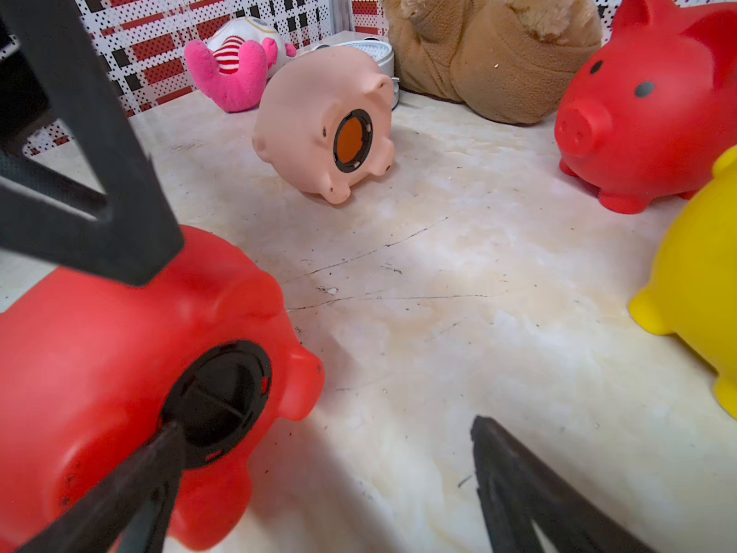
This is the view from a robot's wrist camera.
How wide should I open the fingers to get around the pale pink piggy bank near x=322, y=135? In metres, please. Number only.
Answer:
0.111
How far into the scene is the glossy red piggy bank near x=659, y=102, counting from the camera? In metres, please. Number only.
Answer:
0.174
